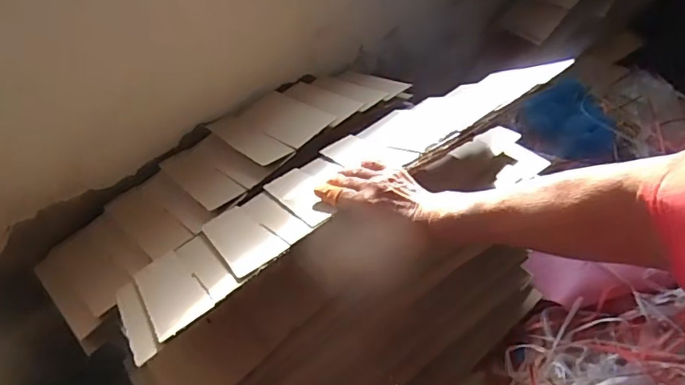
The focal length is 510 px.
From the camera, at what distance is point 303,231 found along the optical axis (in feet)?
1.781

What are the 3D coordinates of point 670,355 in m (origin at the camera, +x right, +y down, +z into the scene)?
(0.520, 0.259, 0.804)

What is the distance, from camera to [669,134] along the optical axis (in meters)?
1.161

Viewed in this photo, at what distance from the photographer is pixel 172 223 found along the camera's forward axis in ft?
2.268

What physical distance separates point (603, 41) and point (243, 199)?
1.217 m

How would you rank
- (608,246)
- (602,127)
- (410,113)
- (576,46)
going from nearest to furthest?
(608,246) < (410,113) < (602,127) < (576,46)

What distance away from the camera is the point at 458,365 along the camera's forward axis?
846 millimetres

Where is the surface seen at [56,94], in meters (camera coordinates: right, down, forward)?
(-0.396, -0.136, 0.703)

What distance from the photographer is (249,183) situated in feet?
2.345

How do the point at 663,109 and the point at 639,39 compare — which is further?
the point at 639,39

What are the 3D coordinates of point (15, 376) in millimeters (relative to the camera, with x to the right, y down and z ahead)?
(-461, 260, 715)

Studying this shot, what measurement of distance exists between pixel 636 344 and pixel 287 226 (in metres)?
0.635

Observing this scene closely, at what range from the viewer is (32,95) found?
2.246ft

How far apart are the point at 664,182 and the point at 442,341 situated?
0.556 meters

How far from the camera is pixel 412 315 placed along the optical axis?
0.744 m

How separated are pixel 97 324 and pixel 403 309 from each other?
1.318ft

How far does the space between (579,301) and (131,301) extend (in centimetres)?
70.6

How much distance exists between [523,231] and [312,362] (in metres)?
0.351

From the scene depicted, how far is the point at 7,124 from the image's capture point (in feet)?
2.263

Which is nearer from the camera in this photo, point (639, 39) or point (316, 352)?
point (316, 352)

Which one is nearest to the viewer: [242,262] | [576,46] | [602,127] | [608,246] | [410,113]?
[608,246]

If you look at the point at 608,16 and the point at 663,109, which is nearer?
the point at 663,109

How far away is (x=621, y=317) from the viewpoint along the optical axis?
0.861m
